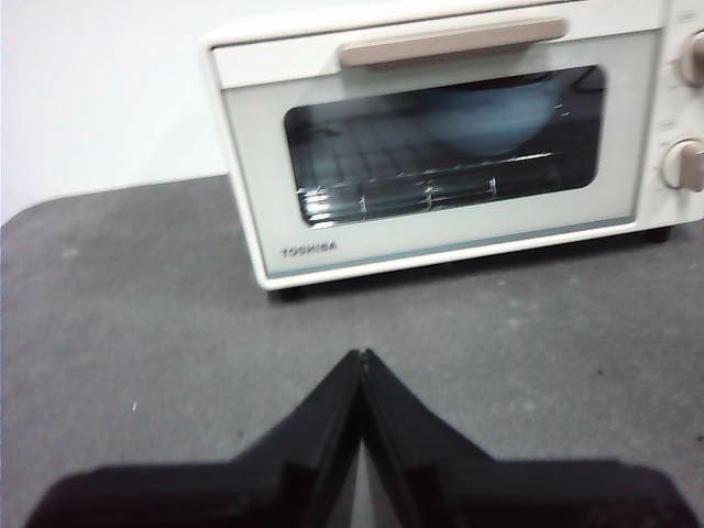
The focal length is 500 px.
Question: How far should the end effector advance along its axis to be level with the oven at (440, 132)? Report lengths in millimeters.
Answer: Roughly 245 millimeters ahead of the tips.

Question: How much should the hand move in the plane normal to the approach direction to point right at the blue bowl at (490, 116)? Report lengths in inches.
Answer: It's 3.4 inches right and 1.8 inches up.

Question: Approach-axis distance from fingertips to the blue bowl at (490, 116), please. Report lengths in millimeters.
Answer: About 248 millimeters, forward only.

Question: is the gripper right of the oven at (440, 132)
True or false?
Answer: false

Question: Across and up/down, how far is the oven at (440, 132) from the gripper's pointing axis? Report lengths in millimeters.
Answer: It's 54 millimeters right and 36 millimeters up.

